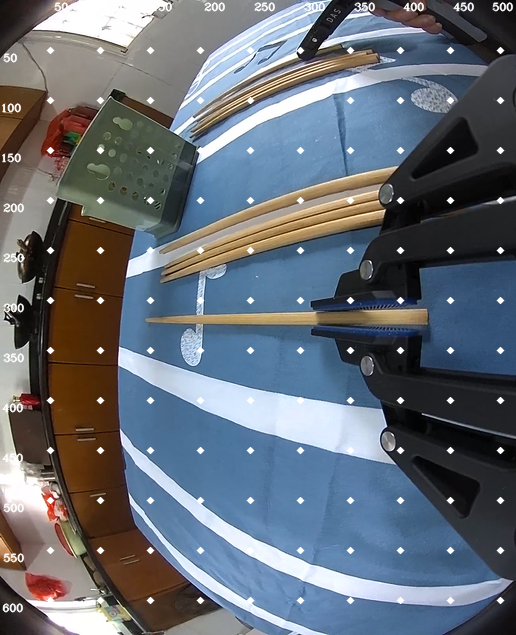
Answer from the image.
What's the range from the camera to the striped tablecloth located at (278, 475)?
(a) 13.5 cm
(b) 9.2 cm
a
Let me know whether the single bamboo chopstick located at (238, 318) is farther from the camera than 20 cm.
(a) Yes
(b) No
b
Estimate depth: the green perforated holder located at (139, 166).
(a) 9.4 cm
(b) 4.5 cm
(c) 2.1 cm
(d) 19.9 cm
d
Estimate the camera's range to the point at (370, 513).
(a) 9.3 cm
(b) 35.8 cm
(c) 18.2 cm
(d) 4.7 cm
a
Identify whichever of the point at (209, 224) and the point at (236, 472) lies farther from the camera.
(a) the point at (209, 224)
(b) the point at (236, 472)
a
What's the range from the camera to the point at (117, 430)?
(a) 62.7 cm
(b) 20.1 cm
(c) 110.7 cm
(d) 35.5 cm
c
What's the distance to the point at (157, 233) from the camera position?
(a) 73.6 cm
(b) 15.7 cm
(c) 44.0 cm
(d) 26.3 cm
d
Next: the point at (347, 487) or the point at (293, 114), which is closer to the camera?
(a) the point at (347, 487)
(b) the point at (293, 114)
a
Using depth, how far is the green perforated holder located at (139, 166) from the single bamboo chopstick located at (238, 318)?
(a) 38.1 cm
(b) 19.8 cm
b
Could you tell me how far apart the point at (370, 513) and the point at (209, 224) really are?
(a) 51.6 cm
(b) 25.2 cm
b
